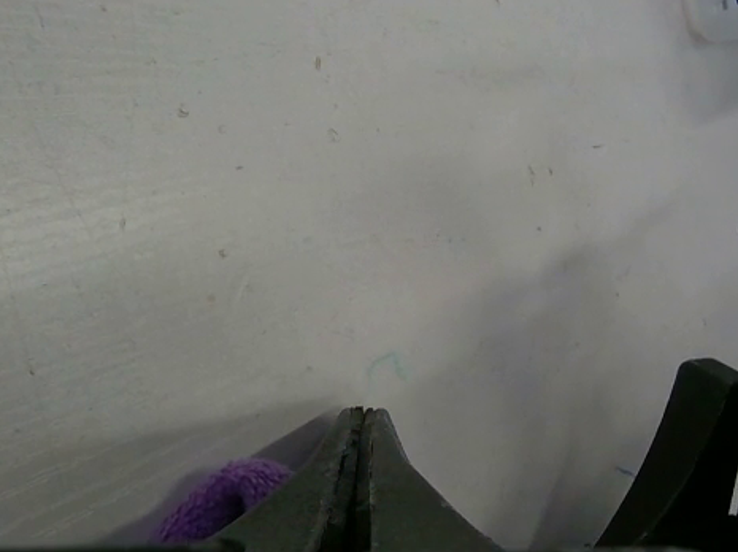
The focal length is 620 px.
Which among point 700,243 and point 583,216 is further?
point 700,243

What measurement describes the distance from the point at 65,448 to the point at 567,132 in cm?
21.8

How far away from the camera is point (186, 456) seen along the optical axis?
123mm

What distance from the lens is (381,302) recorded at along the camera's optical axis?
16.7cm

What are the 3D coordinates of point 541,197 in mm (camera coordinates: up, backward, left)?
(30, -233, -66)

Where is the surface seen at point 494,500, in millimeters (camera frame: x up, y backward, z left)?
(-70, -188, -39)

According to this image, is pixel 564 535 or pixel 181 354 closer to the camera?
pixel 181 354

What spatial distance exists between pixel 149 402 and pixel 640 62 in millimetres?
307

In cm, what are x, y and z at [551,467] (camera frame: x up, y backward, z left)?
(-6.8, -21.2, -6.5)

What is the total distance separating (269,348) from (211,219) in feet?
0.101

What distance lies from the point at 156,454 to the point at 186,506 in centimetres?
1.2

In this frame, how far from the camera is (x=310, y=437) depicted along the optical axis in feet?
0.474

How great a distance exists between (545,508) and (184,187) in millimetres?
158

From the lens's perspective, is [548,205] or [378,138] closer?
[378,138]

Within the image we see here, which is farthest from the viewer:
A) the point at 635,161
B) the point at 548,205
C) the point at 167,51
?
the point at 635,161

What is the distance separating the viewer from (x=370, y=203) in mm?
170

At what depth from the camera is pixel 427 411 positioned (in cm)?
17.3

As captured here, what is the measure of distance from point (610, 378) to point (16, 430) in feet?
0.718

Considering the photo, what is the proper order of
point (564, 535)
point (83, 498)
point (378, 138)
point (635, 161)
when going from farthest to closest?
point (635, 161), point (564, 535), point (378, 138), point (83, 498)

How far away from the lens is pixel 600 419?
0.242 m

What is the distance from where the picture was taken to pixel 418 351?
0.571 feet

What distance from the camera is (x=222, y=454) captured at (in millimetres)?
129

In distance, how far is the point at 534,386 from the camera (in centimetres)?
21.2
